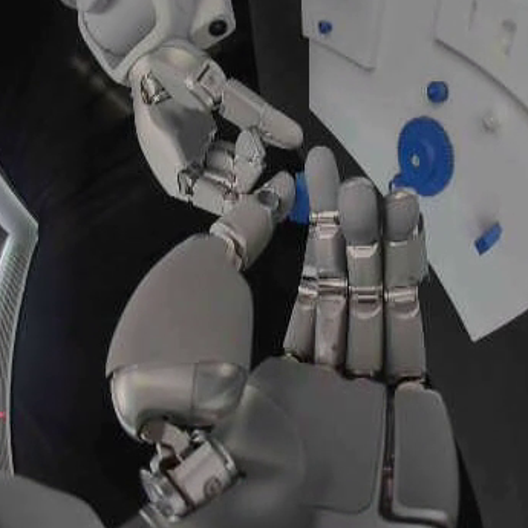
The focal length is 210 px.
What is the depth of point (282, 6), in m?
0.305
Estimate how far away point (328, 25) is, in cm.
19.3
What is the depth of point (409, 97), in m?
0.154
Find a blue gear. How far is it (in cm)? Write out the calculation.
Position in the image: (424, 147)
Edges: (419, 193), (432, 119)
Span in pixels = sqrt((432 - 419)^2 + (193 - 119)^2) = 75 px
Real span: about 5.6 cm
Depth = focal length * real span / span in pixels = 210 * 5.6 / 75 = 15.7 cm
